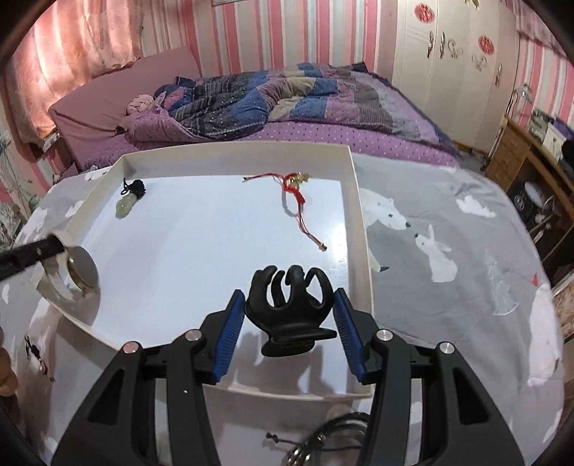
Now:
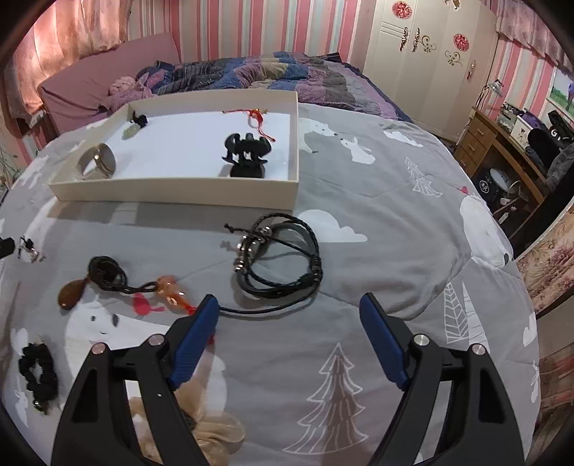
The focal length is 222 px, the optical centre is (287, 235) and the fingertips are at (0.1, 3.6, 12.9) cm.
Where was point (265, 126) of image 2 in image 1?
[309, 210]
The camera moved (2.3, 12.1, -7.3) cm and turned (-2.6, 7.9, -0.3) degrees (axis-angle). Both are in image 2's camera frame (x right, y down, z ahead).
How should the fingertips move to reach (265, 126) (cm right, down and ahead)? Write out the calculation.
In image 1: (309, 210)
Lens distortion: too large to triangulate
Estimated depth: about 28.4 cm
Right of the camera: about -3.1 cm
Down from the camera: about -15.4 cm
Offset = (right, down, depth) - fingertips = (-3.1, -15.4, 28.4) - (0.1, 3.6, 12.9) = (-3.2, -19.0, 15.5) cm
If I closed now, would that point be between the fingertips? no
